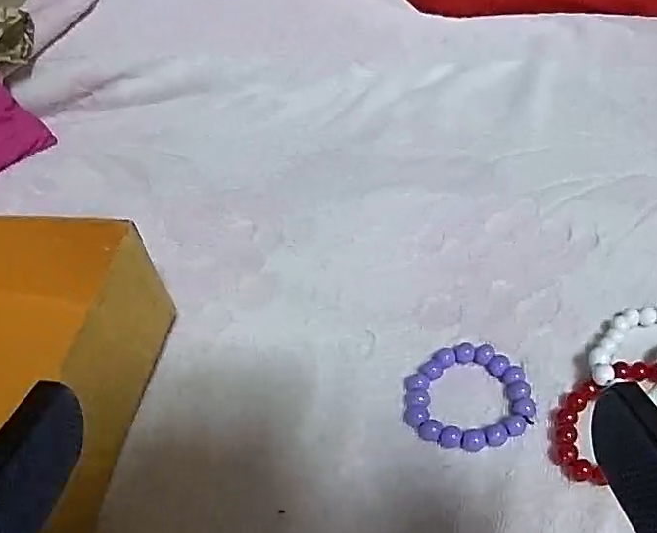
Q1. Which is the closer of the two, pixel (x=502, y=528) or pixel (x=605, y=84)?
A1. Closer: pixel (x=502, y=528)

Q2. Checking: how far is pixel (x=255, y=9) from my camera right now, in millimeters?
A2. The depth is 589 millimeters.

Q3. Say whether pixel (x=259, y=430) is located less than 500 millimeters from the camera that shot this. Reply YES or NO.
A3. YES

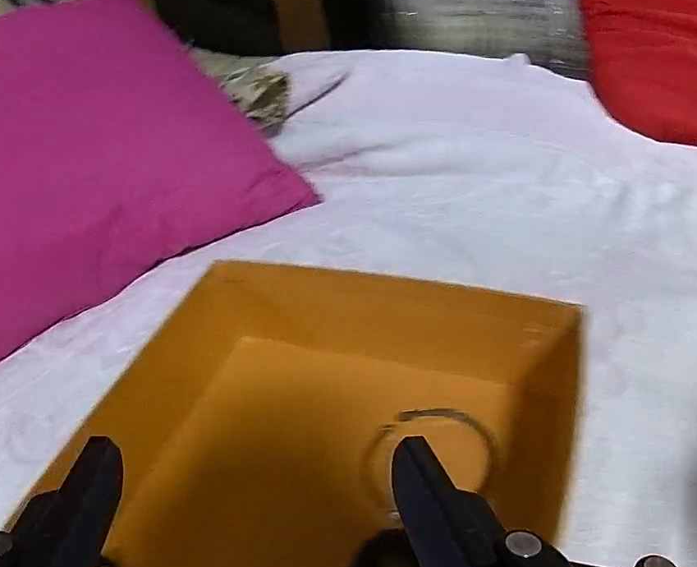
Q4. Which is the closer of the two, pixel (x=625, y=226) or pixel (x=223, y=6)?
A4. Closer: pixel (x=625, y=226)

Q5. Checking: how far is pixel (x=58, y=95) from my camera right now, in millimeters?
A5. The depth is 378 millimeters.

Q6. Say whether pixel (x=149, y=251) is located less than 200 millimeters from the camera that shot this. Reply YES or NO.
A6. NO

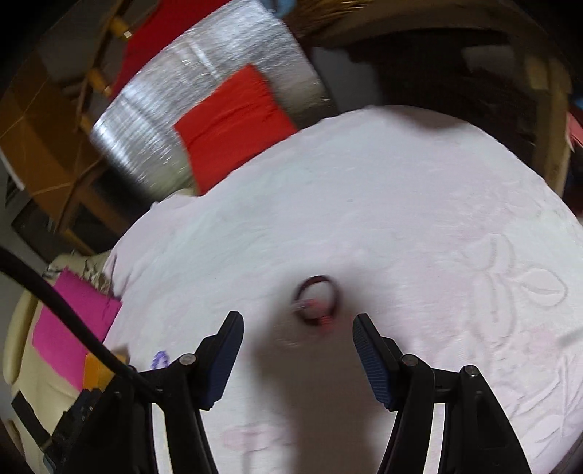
Q7. Which is the closer of the two, pixel (x=154, y=294) or pixel (x=430, y=209)?
A7. Closer: pixel (x=430, y=209)

Q8. Checking: how far is pixel (x=332, y=74) from my camera right now, in millimeters?
A8. The depth is 666 millimeters.

Q9. Say whether pixel (x=321, y=412) is located less than 400 millimeters from the camera that shot this. Reply YES or NO.
A9. YES

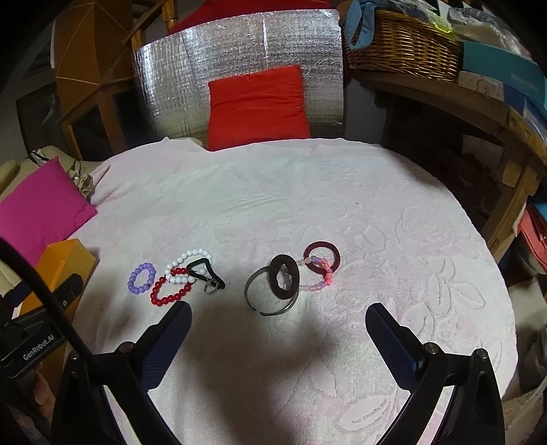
Q10. Which is the closer of the two, pixel (x=343, y=361) or pixel (x=168, y=99)?
A10. Closer: pixel (x=343, y=361)

Q11. Checking: how far is pixel (x=179, y=280) from my camera right now, in millimeters?
A11. The depth is 257 millimeters.

Q12. Say whether pixel (x=379, y=256) is located less than 200 millimeters from the camera that shot this. Reply YES or NO.
A12. NO

